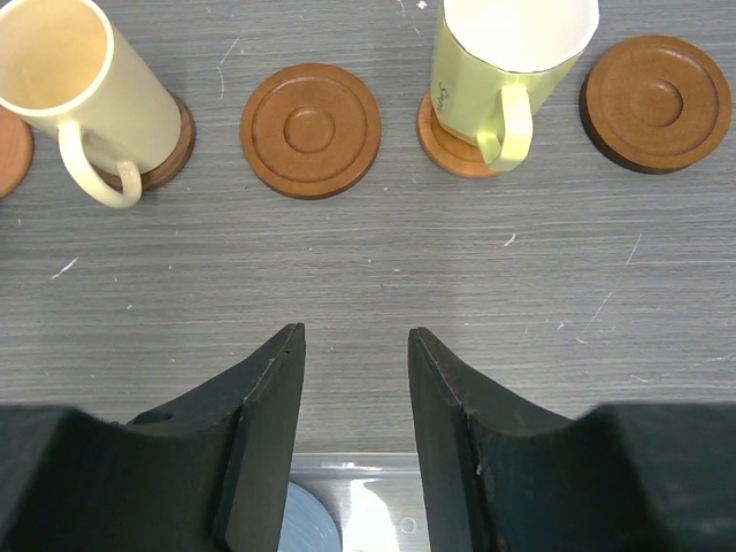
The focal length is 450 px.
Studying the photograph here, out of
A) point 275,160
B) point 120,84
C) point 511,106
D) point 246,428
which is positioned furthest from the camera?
point 275,160

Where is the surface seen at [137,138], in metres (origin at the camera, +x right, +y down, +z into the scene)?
(-0.155, -0.098, 0.310)

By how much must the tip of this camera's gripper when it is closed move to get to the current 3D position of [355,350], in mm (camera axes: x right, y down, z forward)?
(-2, 32, 181)

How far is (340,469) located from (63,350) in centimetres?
22.6

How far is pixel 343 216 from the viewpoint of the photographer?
1.135 feet

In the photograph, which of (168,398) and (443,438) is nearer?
(443,438)

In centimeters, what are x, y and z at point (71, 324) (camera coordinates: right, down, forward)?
(-22.0, 3.3, 33.9)

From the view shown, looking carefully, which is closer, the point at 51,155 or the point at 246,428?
the point at 246,428

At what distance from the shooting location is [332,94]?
0.351 m

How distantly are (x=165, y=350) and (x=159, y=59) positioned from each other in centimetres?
23.9

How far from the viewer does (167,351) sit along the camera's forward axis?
1.096 ft

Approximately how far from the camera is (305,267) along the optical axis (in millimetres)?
341

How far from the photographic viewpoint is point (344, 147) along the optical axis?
345mm

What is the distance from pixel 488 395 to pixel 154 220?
33.0cm

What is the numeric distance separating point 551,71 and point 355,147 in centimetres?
15.1

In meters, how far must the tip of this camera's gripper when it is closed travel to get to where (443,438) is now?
0.070

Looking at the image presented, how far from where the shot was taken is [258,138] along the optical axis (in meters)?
0.348

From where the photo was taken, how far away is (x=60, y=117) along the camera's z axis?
10.19 inches

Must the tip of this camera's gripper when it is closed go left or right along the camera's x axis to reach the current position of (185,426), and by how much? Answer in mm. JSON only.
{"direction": "left", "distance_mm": 24}

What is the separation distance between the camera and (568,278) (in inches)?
13.14

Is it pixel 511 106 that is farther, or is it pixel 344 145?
pixel 344 145

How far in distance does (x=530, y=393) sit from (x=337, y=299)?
0.509ft

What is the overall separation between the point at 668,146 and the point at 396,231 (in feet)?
0.704

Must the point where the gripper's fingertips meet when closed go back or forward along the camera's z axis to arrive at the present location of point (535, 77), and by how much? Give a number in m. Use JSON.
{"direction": "forward", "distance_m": 0.087}

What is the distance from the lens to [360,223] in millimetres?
345

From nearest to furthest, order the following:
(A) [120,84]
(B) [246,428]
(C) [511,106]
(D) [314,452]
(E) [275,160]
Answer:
1. (B) [246,428]
2. (C) [511,106]
3. (A) [120,84]
4. (D) [314,452]
5. (E) [275,160]

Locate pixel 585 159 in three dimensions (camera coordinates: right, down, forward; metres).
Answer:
(0.174, -0.094, 0.347)
